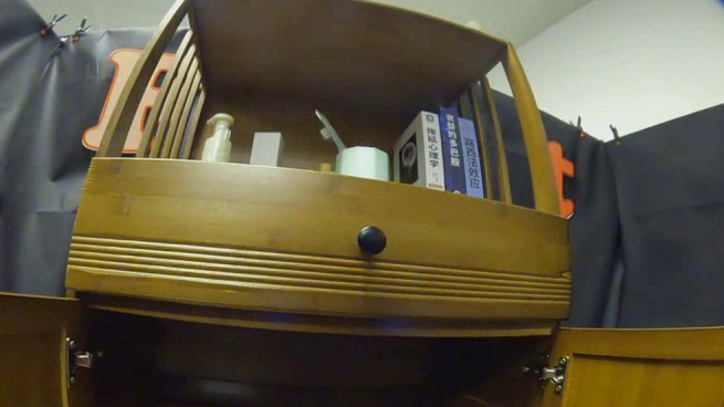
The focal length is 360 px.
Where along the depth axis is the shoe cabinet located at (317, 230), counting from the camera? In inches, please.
11.9 inches.

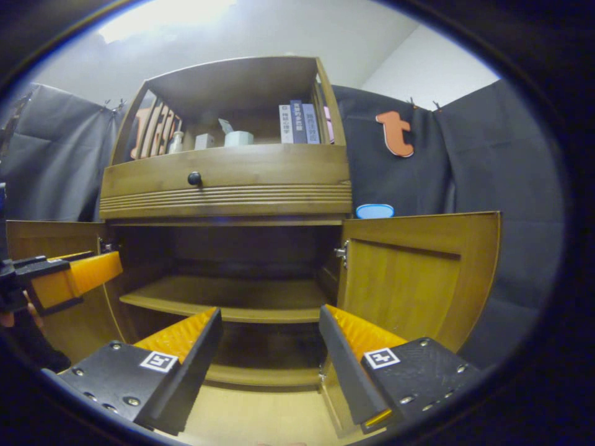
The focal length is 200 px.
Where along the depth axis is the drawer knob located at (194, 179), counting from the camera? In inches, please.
11.3 inches.

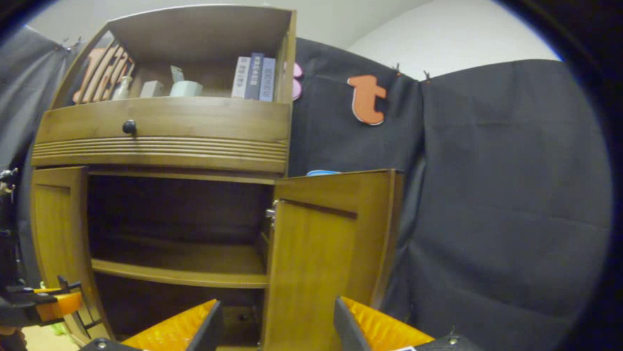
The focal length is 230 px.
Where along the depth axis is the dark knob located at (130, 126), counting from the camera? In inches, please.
10.4 inches.

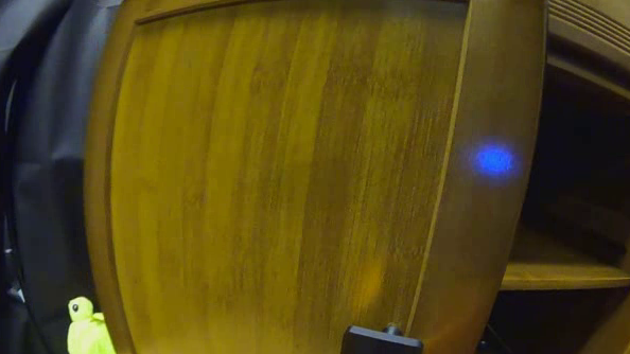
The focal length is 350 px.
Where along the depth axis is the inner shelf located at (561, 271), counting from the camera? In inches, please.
10.2 inches.

